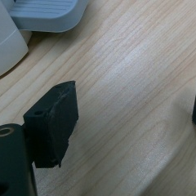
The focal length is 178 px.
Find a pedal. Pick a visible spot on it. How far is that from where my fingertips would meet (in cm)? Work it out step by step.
Where the fingertips would meet: at (140, 101), depth ≈ 11.2 cm
Pedal: at (47, 14), depth ≈ 9.8 cm
Forward = object depth - fingertip depth = 9.8 - 11.2 = -1.4 cm
Right of the fingertips ≈ -5.3 cm
Down from the fingertips ≈ -4.9 cm
Distance = √(forward² + right² + down²) = √((-1.4)² + (-5.3)² + (-4.9)²) = 7.4 cm
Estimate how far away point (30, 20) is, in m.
0.100
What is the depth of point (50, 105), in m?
0.070
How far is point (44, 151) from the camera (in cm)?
6.9
